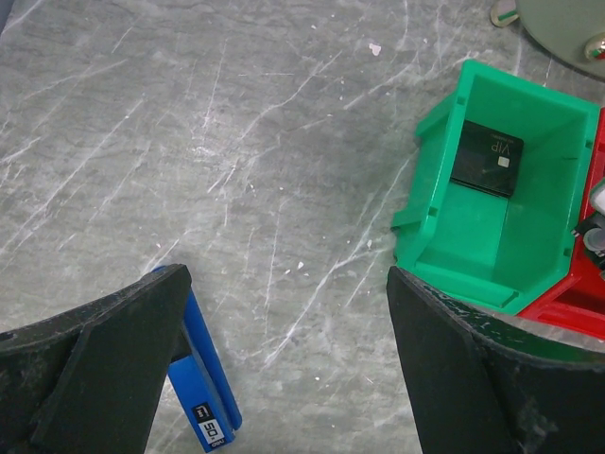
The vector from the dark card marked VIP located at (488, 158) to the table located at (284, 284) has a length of 22.8 cm.
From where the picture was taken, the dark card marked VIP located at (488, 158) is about 35.2 cm away.
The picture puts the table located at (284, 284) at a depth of 33.4 cm.
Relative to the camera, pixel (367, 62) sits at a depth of 35.9 cm.
